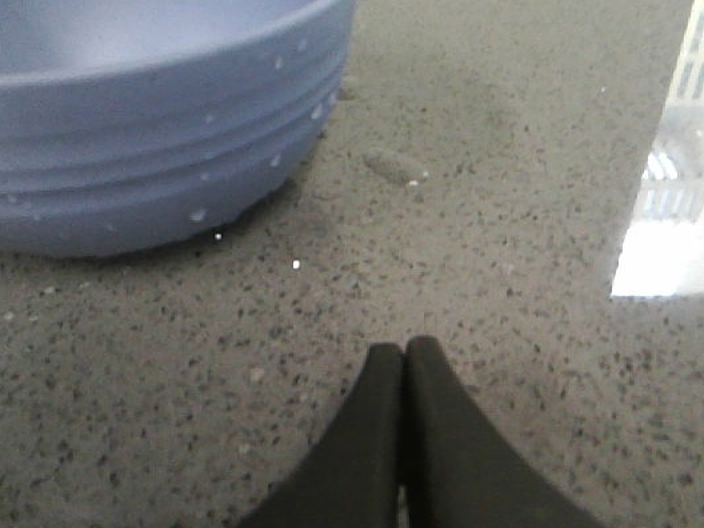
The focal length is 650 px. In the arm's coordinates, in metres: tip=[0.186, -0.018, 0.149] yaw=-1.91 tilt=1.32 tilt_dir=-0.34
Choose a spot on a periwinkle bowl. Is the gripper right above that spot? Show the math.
Periwinkle bowl: at (138, 80)
Where the gripper would land: (413, 492)
Gap right in the image ≈ -0.048 m
Gap up in the image ≈ 0.035 m
Image right, in the arm's axes = (cos(yaw), sin(yaw)) = (cos(-1.91), sin(-1.91)) = (-0.333, -0.943)
Image up, in the arm's axes = (-sin(yaw), cos(yaw)) = (0.943, -0.333)
Move = gap right × image right + gap up × image up = -0.048 × (-0.333, -0.943) + 0.035 × (0.943, -0.333) = (0.049, 0.034) m
Target = tip + move = (0.186, -0.018) + (0.049, 0.034) = (0.235, 0.016) m
Distance to move = √(0.049² + 0.034²) = 0.060 m
Lined up (within 0.02 m)? 0.060 ≥ 0.02, so no
